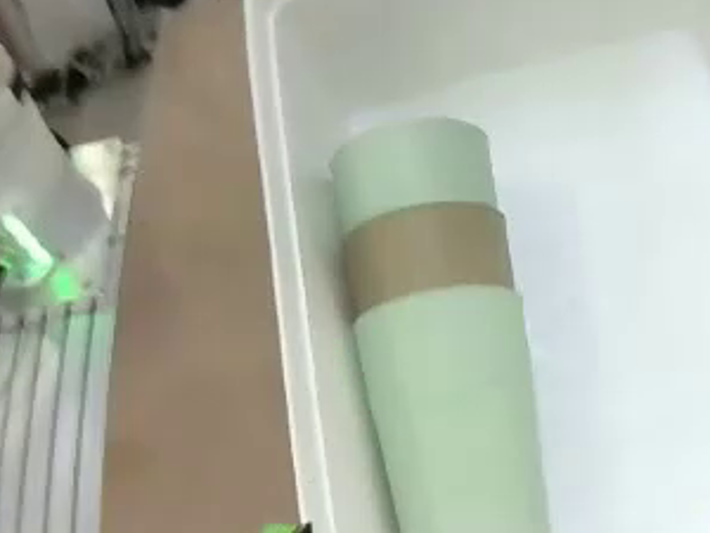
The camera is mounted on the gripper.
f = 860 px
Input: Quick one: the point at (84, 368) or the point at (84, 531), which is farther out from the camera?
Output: The point at (84, 368).
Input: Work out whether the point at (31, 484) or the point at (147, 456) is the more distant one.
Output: The point at (31, 484).
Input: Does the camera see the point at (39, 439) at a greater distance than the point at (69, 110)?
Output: No.
